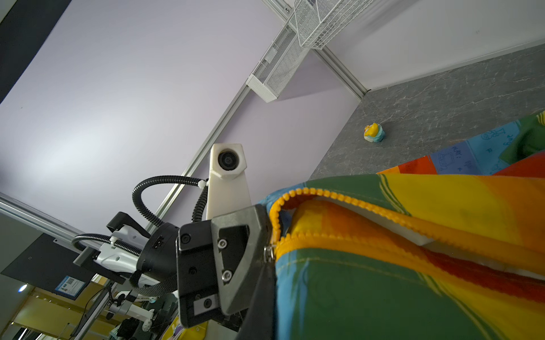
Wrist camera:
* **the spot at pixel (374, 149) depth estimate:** 0.517 m.
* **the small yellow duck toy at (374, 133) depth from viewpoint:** 0.494 m.
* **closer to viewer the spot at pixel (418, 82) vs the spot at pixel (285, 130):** The spot at pixel (418, 82).
